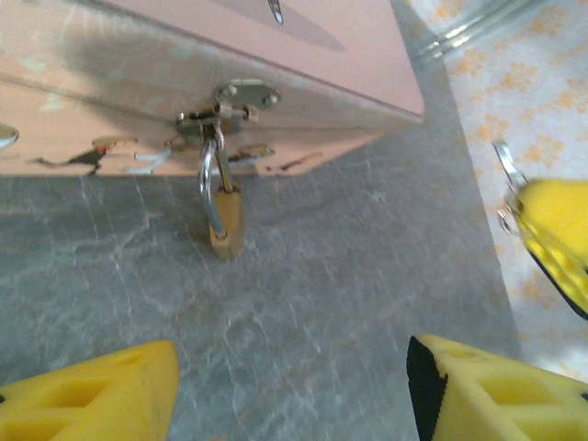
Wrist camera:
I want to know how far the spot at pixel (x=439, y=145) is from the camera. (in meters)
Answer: 0.49 meters
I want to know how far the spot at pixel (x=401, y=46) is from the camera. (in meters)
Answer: 0.19 meters
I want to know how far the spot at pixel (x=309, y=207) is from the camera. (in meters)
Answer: 0.23 meters
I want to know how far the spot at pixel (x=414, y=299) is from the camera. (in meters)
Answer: 0.31 meters
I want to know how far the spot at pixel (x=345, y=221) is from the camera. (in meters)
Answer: 0.26 meters
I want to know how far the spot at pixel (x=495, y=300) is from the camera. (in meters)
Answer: 0.48 meters
